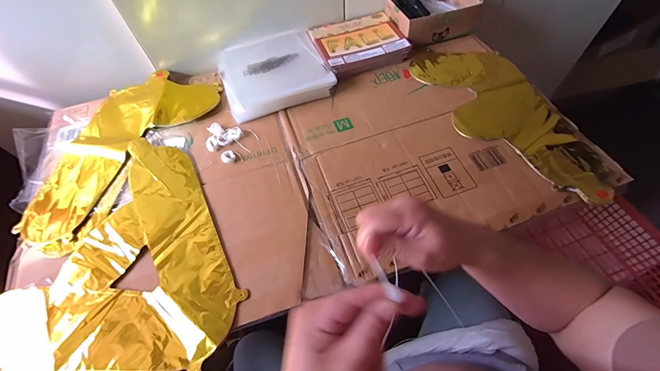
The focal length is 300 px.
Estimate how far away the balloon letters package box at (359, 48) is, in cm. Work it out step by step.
Edges: (321, 55), (402, 34)
Real size ~ 19.6 cm
Apparent size = sqrt((402 - 321)**2 + (55 - 34)**2) = 84 px
Depth = focal length * real size / apparent size = 300 * 19.6 / 84 = 70.0 cm
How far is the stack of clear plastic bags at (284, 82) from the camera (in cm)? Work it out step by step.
Edges: (230, 108), (336, 76)
Real size ~ 24.4 cm
Apparent size = sqrt((336 - 230)**2 + (108 - 76)**2) = 111 px
Depth = focal length * real size / apparent size = 300 * 24.4 / 111 = 65.9 cm
